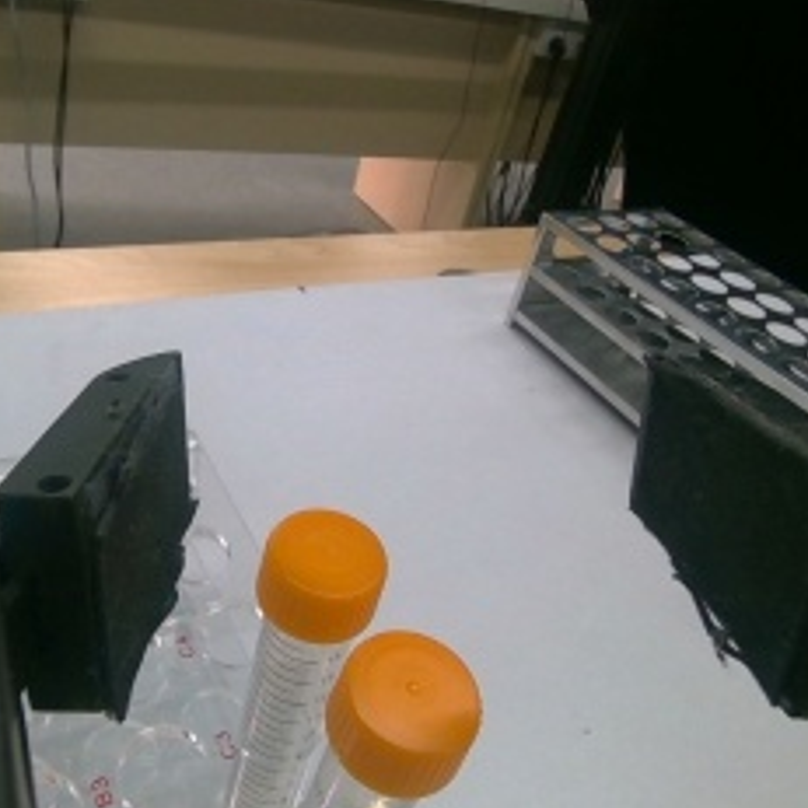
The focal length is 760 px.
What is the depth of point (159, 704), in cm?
15.3
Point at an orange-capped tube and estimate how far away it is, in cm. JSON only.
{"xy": [323, 568], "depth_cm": 12.3}
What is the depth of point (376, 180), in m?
2.315
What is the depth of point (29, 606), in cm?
7.1
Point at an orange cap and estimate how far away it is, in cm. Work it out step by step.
Pixel: (404, 694)
Edge pixels: (336, 681), (468, 747)
Size in pixels = √((468 − 336)² + (747 − 681)²) = 148 px
Real size ≈ 2.0 cm
Distance = focal length × real size ÷ size in pixels = 760 × 2.0 ÷ 148 = 10.3 cm
